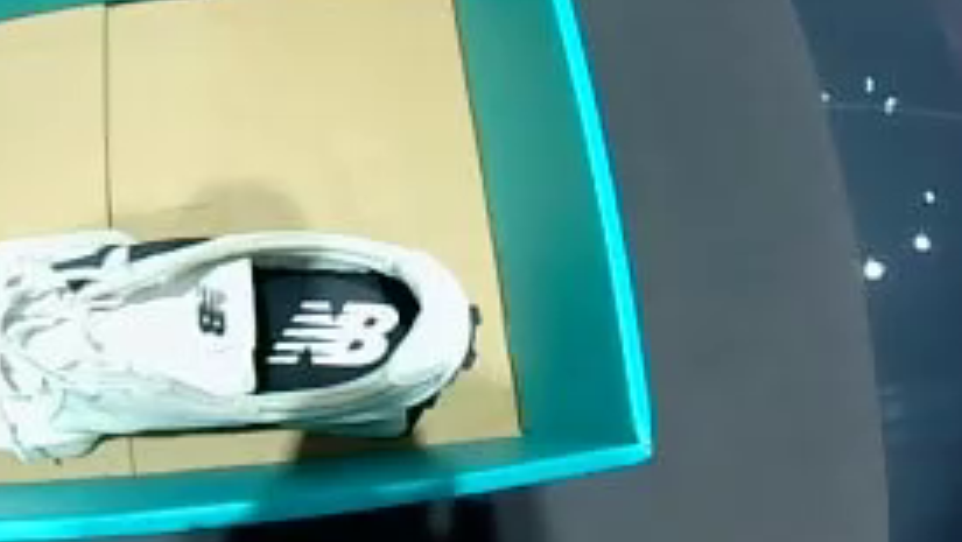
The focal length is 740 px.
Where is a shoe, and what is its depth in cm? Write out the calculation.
Location: (36, 351)
Edge pixels: (171, 243), (178, 428)
Span in pixels = √((178 - 171)² + (428 - 243)²) = 185 px
Real span ≈ 7.4 cm
Depth = focal length × real span / span in pixels = 740 × 7.4 / 185 = 29.6 cm
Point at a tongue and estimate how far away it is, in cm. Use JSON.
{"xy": [194, 333], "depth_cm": 28.1}
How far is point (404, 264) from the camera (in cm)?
29.6
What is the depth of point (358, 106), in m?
0.41
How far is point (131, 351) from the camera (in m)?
0.28
